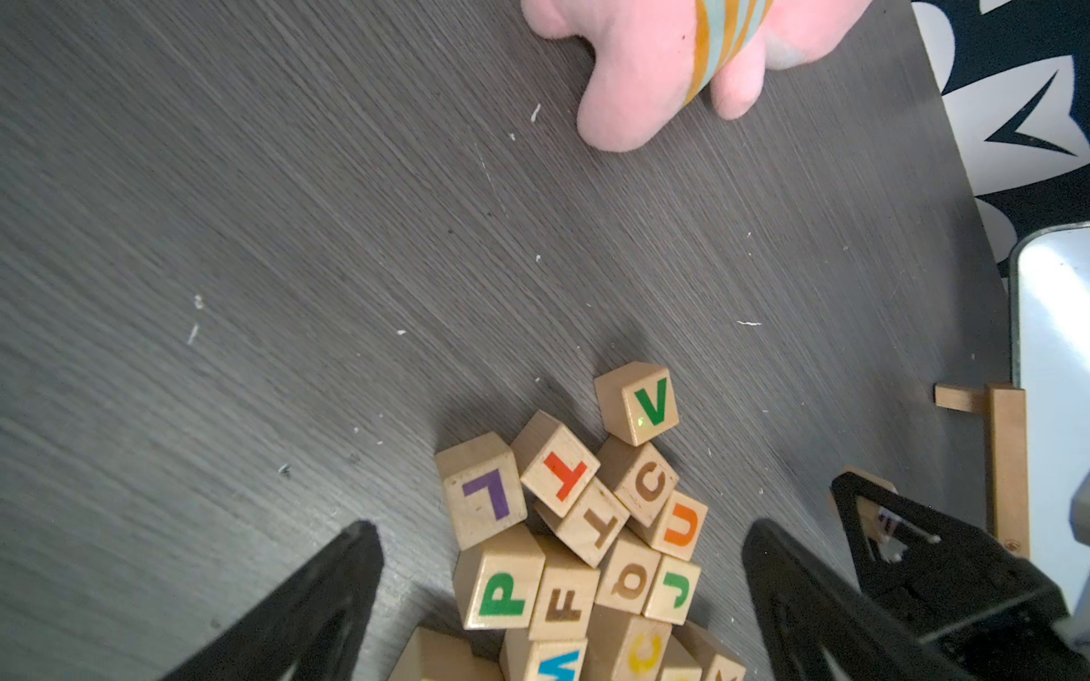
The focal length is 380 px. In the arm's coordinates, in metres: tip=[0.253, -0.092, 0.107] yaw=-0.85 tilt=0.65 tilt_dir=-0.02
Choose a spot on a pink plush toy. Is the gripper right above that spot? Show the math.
Pink plush toy: pixel (667, 46)
Going straight down, the gripper lands at: (477, 464)
Gap right in the picture ≈ 0.067 m
Gap up in the picture ≈ 0.155 m
Picture right, in the arm's axes = (cos(yaw), sin(yaw)) = (cos(-0.85), sin(-0.85)) = (0.660, -0.751)
Picture up, in the arm's axes = (-sin(yaw), cos(yaw)) = (0.751, 0.660)
Move = gap right × picture right + gap up × picture up = 0.067 × (0.660, -0.751) + 0.155 × (0.751, 0.660) = (0.161, 0.052) m
Target = tip + move = (0.253, -0.092) + (0.161, 0.052) = (0.414, -0.040) m
Distance to move = √(0.161² + 0.052²) = 0.169 m
Lined up (within 0.02 m)? 0.169 ≥ 0.02, so no
